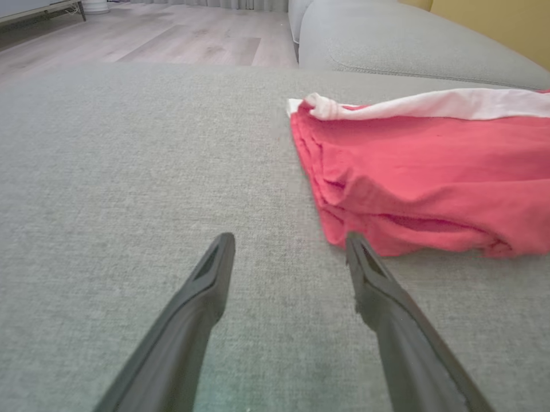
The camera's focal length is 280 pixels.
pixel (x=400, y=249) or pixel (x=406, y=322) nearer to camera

pixel (x=406, y=322)

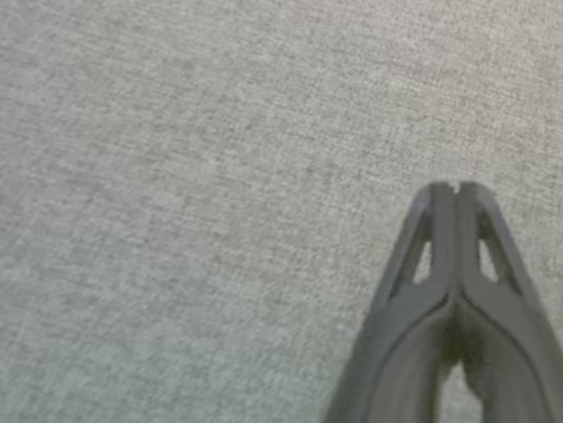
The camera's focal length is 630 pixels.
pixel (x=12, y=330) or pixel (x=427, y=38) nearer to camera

pixel (x=12, y=330)

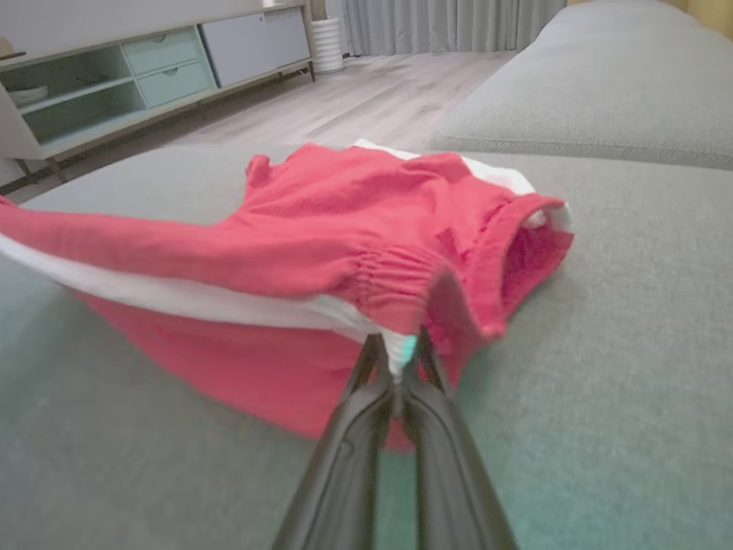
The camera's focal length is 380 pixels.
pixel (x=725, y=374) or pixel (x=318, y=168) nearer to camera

pixel (x=725, y=374)

